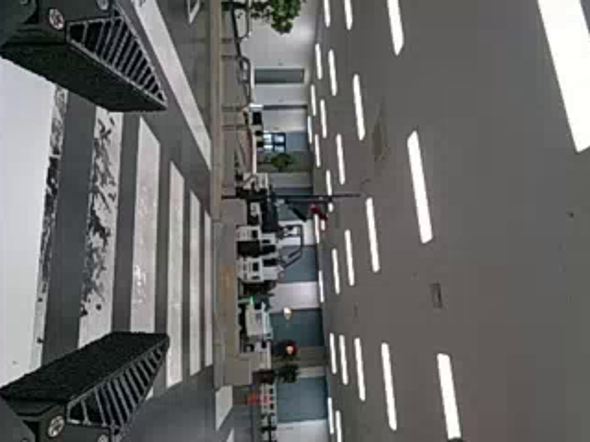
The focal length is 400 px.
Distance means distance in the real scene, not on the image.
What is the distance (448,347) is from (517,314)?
1.324 m

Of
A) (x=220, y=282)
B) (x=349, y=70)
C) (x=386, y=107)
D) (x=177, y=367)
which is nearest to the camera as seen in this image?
(x=177, y=367)

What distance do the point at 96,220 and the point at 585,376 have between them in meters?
2.923

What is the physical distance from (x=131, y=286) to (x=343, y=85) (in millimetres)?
6913

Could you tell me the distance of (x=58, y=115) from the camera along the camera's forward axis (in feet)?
6.819

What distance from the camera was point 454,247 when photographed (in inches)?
144.07

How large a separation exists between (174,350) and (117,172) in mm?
2033

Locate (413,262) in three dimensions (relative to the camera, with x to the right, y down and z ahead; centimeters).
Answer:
(144.7, 50.4, 480.8)

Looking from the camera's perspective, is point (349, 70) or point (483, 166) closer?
point (483, 166)

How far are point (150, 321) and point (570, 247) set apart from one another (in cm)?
305.9

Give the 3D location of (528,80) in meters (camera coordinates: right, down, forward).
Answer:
(1.474, -0.894, 2.442)

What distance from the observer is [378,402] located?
6.764 meters

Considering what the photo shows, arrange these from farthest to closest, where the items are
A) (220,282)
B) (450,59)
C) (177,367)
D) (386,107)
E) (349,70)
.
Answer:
(349,70), (220,282), (386,107), (177,367), (450,59)

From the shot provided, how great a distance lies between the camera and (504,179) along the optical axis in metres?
2.787

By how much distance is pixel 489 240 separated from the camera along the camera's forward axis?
3.023 m

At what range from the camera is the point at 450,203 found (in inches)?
146.00

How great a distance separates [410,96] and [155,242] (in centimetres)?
327.0

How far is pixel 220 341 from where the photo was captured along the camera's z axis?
20.813 ft

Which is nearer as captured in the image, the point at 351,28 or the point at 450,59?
the point at 450,59

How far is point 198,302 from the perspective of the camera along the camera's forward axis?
524.7 cm

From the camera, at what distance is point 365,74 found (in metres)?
6.718

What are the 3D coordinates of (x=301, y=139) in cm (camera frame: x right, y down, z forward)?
(22.1, -269.2, 1311.9)

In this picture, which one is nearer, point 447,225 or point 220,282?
point 447,225
